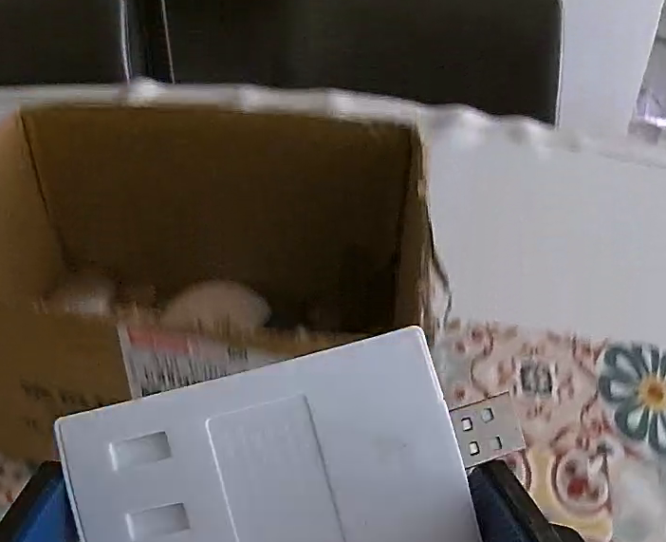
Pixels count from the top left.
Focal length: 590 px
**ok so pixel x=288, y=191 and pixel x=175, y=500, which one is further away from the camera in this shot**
pixel x=288, y=191

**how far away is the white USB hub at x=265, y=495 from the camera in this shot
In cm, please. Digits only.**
10.0

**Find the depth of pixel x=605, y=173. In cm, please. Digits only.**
54.3

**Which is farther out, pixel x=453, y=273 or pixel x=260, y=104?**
pixel x=260, y=104

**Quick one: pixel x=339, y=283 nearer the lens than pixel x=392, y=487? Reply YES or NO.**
NO

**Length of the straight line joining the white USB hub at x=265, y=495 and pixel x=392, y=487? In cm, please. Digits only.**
2.3

